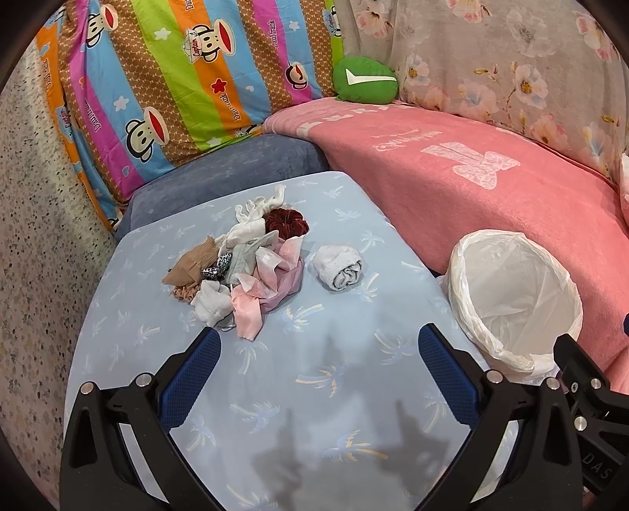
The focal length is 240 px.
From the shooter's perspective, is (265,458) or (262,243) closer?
(265,458)

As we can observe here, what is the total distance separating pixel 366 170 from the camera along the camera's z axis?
62.1 centimetres

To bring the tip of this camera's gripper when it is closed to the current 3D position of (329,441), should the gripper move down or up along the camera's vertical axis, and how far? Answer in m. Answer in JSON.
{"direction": "down", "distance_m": 0.142}

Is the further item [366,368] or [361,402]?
[366,368]

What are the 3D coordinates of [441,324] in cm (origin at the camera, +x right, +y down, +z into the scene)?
(14.4, 8.0, 25.5)

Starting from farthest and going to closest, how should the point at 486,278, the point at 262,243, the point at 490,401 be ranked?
the point at 486,278 > the point at 262,243 > the point at 490,401

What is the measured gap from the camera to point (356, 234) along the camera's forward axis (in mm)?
393

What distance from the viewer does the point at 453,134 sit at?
24.51 inches

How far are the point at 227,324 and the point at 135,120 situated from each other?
0.905m

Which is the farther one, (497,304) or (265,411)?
(497,304)

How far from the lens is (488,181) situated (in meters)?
0.401

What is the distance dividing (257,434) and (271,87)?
3.913ft

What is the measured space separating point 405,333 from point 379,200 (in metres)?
0.452

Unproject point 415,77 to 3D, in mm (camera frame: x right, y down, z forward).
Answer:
(464, -878, 870)

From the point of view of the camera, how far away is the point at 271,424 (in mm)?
201

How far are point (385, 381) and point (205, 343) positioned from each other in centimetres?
19.6

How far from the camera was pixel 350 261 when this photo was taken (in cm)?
29.2

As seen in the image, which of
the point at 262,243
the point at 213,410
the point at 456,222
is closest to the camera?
the point at 213,410

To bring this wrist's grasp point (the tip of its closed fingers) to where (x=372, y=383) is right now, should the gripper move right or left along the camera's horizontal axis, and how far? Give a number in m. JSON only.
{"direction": "right", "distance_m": 0.054}

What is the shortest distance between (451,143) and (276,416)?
28.97 inches

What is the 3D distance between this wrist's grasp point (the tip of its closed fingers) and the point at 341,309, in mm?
168

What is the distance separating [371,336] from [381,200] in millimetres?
452

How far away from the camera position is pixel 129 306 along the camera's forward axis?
1.110 feet

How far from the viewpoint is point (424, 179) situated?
46.8 cm

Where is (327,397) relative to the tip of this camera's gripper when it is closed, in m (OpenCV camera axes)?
(0.008, 0.109, 0.087)

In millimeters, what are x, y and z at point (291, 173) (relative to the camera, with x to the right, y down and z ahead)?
(-99, -288, 790)

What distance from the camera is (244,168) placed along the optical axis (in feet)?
2.391
